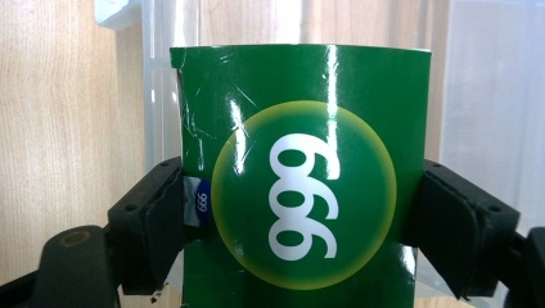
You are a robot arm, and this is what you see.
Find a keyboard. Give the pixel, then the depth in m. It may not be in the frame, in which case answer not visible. not visible
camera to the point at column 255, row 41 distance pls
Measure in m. 0.205
